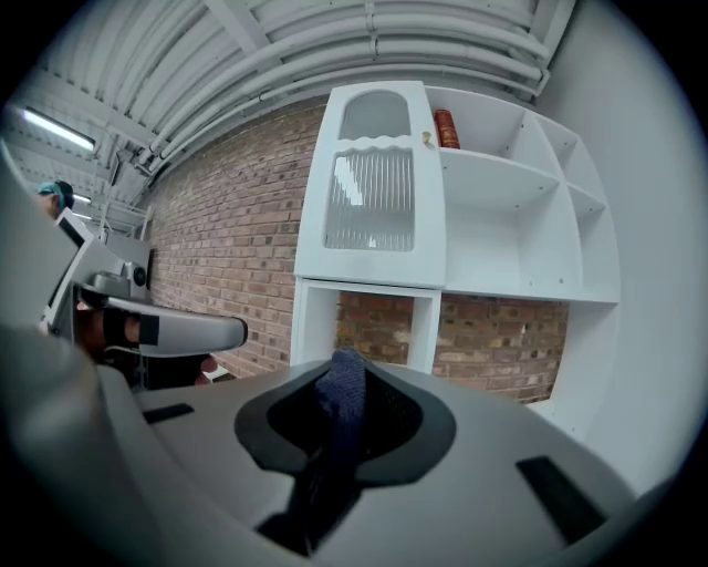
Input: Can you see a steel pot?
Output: Nope.
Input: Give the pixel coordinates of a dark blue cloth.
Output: (x=341, y=402)
